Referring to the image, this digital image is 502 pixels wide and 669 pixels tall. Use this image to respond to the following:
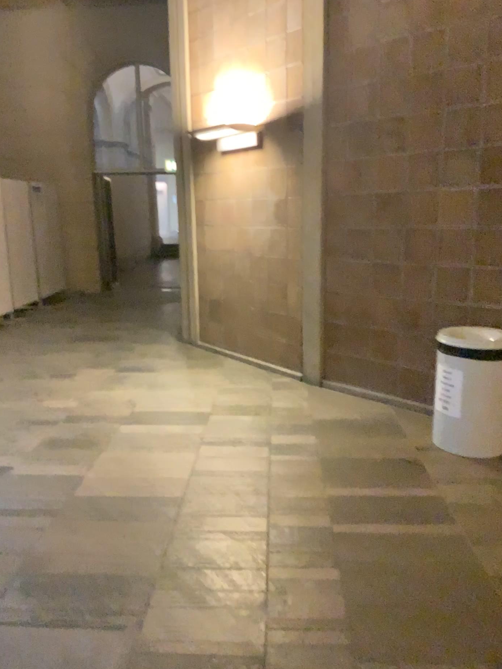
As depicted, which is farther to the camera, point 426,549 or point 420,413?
point 420,413

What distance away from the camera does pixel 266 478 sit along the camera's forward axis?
3.26 meters

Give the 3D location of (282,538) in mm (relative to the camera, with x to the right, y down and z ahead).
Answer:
(143, 933, 2676)

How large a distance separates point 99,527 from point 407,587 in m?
1.42

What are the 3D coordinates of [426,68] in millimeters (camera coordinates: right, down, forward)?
(1155, -1755, 3817)

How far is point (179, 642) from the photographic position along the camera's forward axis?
6.74 feet

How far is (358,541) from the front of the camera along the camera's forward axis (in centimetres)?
265

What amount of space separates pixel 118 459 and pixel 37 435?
75 centimetres

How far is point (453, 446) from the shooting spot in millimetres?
3564

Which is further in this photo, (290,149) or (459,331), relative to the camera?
(290,149)

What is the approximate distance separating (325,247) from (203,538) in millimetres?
2677

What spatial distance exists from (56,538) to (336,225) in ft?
9.85

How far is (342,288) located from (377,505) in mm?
2052

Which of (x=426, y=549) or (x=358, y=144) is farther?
(x=358, y=144)

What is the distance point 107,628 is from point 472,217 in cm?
313

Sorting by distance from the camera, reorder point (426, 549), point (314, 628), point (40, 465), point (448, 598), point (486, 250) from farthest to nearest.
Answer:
point (486, 250) → point (40, 465) → point (426, 549) → point (448, 598) → point (314, 628)

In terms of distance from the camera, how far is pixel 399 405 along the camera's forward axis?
4.36 m

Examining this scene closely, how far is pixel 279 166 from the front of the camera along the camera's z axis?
16.1 feet

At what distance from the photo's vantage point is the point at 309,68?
448 centimetres

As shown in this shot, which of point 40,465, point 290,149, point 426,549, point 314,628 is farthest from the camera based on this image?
point 290,149

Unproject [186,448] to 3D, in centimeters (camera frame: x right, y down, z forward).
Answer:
(-40, 72, 367)

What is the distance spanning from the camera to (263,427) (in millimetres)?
4009

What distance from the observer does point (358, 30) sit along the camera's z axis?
4132mm
